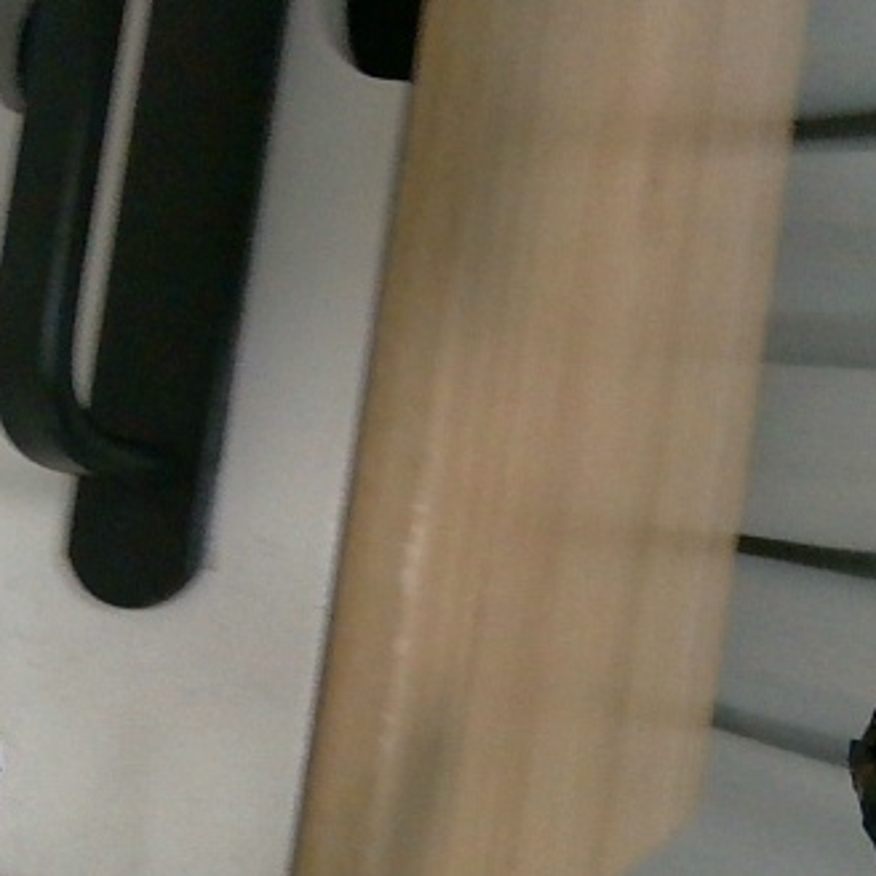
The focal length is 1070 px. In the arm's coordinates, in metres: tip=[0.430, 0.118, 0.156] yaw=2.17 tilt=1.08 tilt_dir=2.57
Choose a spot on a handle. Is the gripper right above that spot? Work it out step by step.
Handle: at (164, 204)
Where the gripper would land: (195, 702)
Gap right in the image ≈ 0.051 m, ignoring height (the point only appears left of the landing spot because of the viewpoint)
Gap up in the image ≈ 0.057 m
Image right, in the arm's axes = (cos(yaw), sin(yaw)) = (cos(2.17), sin(2.17)) = (-0.564, 0.826)
Image up, in the arm's axes = (-sin(yaw), cos(yaw)) = (-0.826, -0.564)
Move = gap right * image right + gap up * image up = 0.051 * (-0.564, 0.826) + 0.057 * (-0.826, -0.564) = (-0.076, 0.010) m
Target = tip + move = (0.430, 0.118) + (-0.076, 0.010) = (0.354, 0.128) m
Distance to move = sqrt((-0.076)^2 + 0.010^2) = 0.077 m
Lined up (within 0.02 m)? 0.077 >= 0.02, so no
